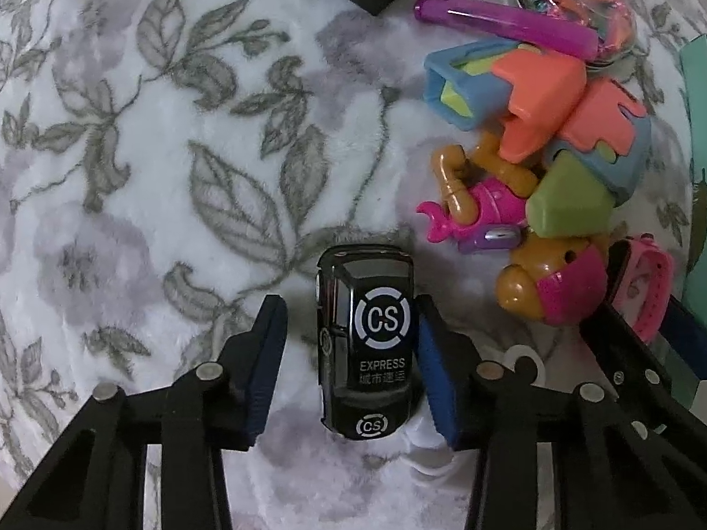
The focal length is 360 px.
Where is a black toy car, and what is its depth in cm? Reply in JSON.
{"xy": [367, 318], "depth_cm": 10.0}
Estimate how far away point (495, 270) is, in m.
0.131
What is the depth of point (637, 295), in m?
0.131
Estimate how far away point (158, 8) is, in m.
0.138
